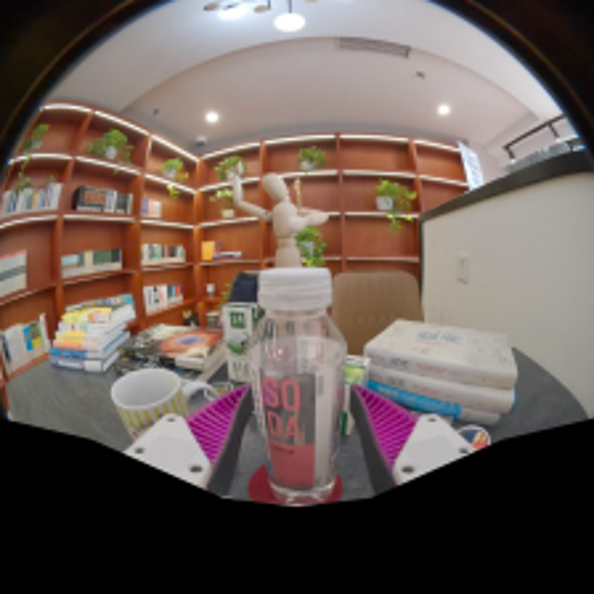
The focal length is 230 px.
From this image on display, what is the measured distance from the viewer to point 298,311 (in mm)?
109

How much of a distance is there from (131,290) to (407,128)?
10.055ft

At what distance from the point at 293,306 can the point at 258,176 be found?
2.373 metres

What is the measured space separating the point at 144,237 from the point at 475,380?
240.3 centimetres

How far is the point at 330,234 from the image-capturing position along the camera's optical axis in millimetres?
2198

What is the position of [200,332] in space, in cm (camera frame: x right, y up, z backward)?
(-21.7, -8.2, -47.5)

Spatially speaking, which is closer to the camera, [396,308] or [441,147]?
[396,308]

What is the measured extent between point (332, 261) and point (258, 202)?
1.003 metres

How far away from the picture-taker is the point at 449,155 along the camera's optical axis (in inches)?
70.91

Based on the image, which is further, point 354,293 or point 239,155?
point 239,155

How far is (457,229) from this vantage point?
0.694 m

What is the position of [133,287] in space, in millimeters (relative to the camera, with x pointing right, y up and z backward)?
(-1359, 66, -1557)

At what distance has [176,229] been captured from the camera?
2257 millimetres

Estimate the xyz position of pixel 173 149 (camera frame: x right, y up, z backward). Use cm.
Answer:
(-129.6, 151.5, -177.1)

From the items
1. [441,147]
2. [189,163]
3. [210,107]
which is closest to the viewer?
[210,107]

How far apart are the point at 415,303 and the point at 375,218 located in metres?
1.459

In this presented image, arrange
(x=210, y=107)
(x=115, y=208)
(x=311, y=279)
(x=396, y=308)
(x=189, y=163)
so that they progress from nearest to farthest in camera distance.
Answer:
(x=311, y=279) < (x=396, y=308) < (x=115, y=208) < (x=210, y=107) < (x=189, y=163)

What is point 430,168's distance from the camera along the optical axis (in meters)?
1.889

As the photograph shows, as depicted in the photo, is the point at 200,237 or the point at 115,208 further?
the point at 200,237

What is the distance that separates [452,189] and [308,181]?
1.574 m

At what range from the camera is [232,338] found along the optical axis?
1.154 ft

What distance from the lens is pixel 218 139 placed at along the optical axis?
2063 millimetres

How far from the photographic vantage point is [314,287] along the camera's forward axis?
0.354 feet
